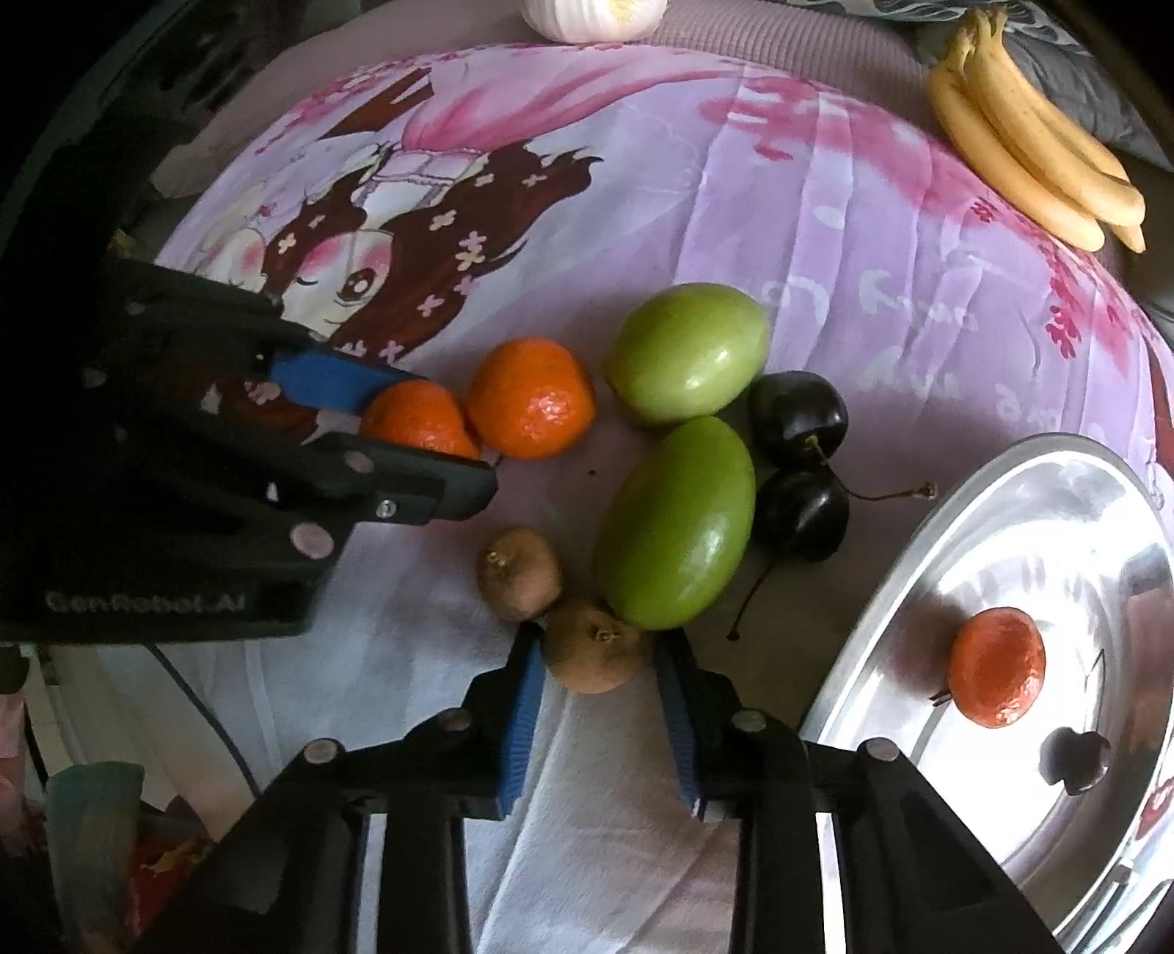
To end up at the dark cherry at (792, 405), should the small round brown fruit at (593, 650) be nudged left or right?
Right.
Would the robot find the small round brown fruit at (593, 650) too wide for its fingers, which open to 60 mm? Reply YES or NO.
NO.
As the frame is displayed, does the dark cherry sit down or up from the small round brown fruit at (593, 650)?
Up.
